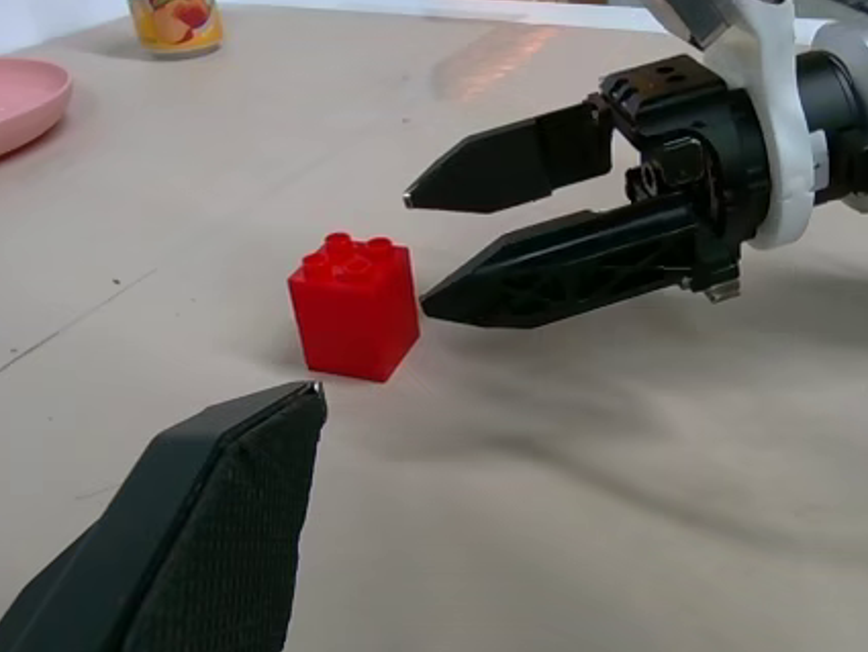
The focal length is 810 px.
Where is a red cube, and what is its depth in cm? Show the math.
Location: (354, 291)
Opposite edges: (343, 234), (366, 380)
Span in the image = sqrt((366 - 343)**2 + (380 - 234)**2) = 148 px
Physical span ~ 4.9 cm
Distance = focal length * physical span / span in the image = 810 * 4.9 / 148 = 26.8 cm
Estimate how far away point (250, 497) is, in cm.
7.8
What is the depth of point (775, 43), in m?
0.206
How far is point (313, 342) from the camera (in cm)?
27.0
